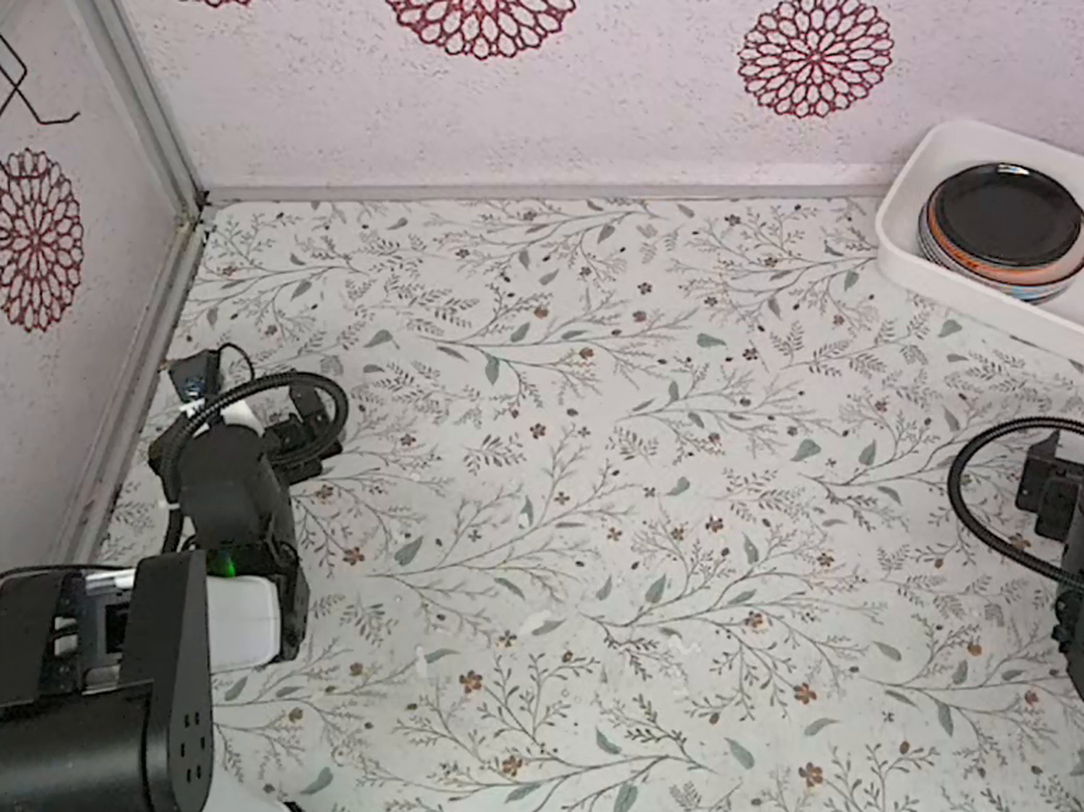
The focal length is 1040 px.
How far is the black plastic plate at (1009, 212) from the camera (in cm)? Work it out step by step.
Actual span ≈ 15.8 cm
Opposite edges: (935, 196), (1083, 228)
Apparent span = √((1083 - 935)² + (228 - 196)²) = 151 px
Depth = focal length × actual span / apparent span = 1040 × 15.8 / 151 = 108.8 cm
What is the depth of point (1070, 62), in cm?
116.6
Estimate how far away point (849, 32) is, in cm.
113.9
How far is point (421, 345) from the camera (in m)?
1.106
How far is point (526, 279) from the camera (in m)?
1.161
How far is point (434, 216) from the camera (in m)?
1.226
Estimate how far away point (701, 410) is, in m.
1.051
